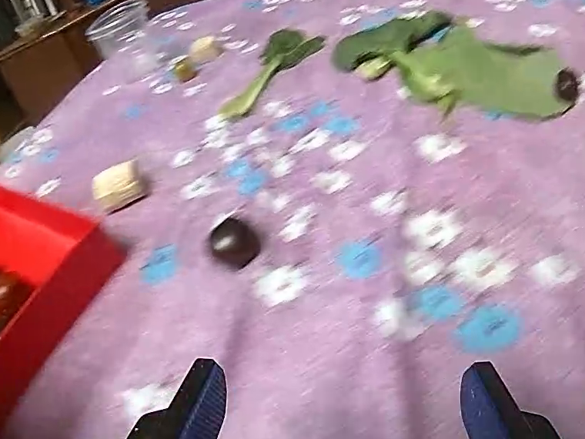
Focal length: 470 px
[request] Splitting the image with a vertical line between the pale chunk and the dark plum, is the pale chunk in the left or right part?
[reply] left
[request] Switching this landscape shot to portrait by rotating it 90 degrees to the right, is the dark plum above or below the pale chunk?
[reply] below
